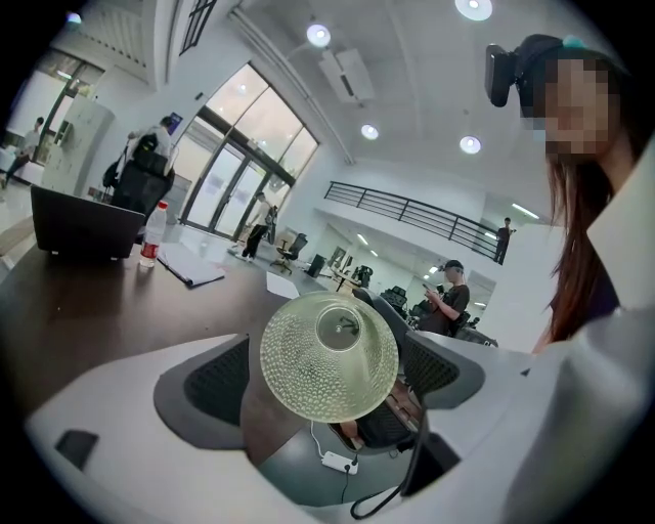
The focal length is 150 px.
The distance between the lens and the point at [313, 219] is 5.7 metres.
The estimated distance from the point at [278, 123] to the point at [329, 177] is 2.5 metres.
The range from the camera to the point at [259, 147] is 3.5 metres.
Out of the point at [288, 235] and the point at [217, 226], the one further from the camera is the point at [288, 235].
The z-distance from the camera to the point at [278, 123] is 3.4 metres.
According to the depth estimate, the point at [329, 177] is 5.4 metres from the camera.
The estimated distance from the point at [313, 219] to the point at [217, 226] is 3.2 metres.
